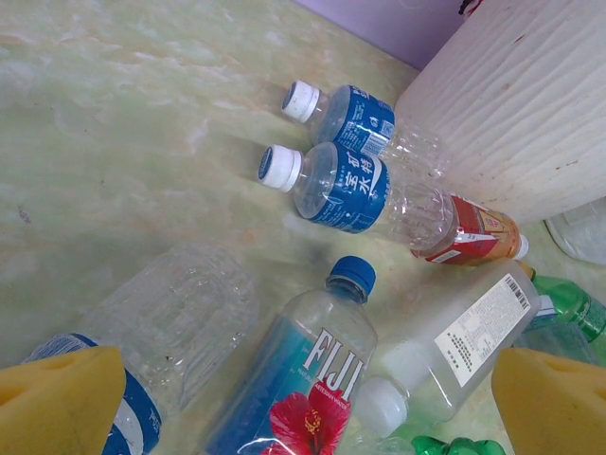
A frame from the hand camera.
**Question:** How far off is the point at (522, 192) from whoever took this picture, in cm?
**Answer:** 35.1 cm

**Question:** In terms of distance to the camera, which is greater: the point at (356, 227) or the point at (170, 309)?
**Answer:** the point at (356, 227)

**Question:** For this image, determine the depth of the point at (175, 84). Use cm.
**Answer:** 29.6 cm

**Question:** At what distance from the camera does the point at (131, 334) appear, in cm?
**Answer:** 15.2 cm

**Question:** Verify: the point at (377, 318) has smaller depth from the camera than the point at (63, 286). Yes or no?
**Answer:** no

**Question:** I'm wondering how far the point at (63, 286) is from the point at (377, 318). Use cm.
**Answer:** 21.5 cm

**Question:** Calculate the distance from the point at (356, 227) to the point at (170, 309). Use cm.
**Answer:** 15.9 cm

